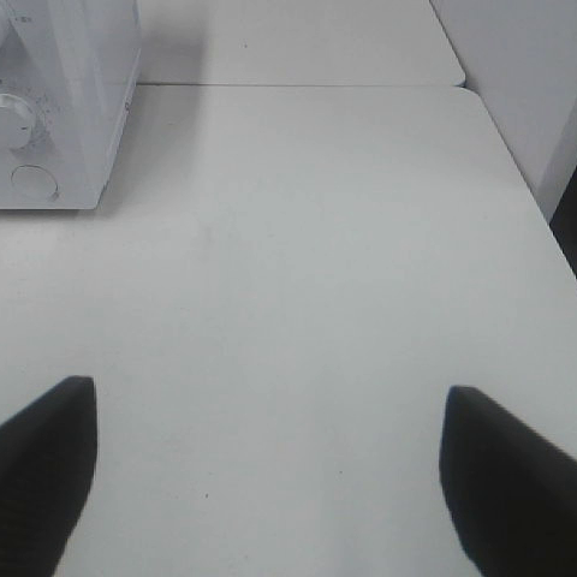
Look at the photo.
How much further along its pointing direction must the tool tip go to reach the level of the microwave near <13, 97>?
14.0 inches

Must the end effector translate rightward to align with the microwave near <13, 97>? Return a boolean.
false

